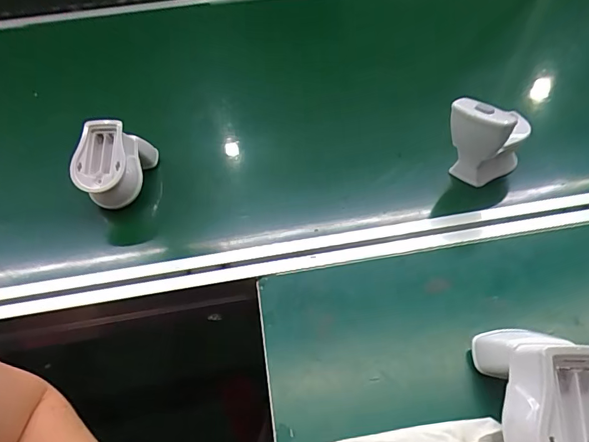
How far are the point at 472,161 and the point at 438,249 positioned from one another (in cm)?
12.4

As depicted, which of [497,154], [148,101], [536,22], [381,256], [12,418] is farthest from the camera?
[536,22]

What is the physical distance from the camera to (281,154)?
35.74 inches

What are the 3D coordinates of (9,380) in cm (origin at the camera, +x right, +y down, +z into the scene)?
(-21.3, 11.9, 31.5)

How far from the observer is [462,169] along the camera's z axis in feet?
1.652

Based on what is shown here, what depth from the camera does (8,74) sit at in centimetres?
79.5

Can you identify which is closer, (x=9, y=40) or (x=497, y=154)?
(x=497, y=154)

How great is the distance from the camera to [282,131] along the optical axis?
0.822 metres

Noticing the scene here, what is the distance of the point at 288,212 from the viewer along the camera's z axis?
42.67 inches

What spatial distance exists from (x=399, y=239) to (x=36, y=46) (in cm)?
77.2

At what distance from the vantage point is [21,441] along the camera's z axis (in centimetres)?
28.4

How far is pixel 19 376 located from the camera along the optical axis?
329 millimetres

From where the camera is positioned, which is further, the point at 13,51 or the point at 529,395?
the point at 13,51

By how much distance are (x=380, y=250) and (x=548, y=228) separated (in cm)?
17.8

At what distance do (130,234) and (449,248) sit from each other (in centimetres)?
38.4

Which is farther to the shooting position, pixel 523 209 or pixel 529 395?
pixel 523 209

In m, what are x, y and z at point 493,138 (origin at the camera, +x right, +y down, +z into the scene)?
(0.213, -0.088, 0.453)

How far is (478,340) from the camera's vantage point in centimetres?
34.0

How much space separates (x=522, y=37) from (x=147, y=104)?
1.090 m

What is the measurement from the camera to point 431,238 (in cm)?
44.1

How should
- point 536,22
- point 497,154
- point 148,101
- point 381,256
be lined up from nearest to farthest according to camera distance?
1. point 381,256
2. point 497,154
3. point 148,101
4. point 536,22

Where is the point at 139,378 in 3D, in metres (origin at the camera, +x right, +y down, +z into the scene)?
(-0.303, 0.309, 0.827)

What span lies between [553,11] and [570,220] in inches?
41.97
